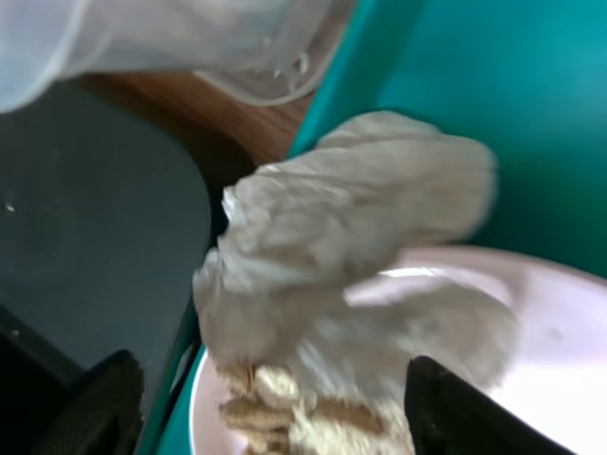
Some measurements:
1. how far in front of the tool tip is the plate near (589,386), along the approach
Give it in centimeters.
0.9 centimeters
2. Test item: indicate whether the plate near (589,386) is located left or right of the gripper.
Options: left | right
right
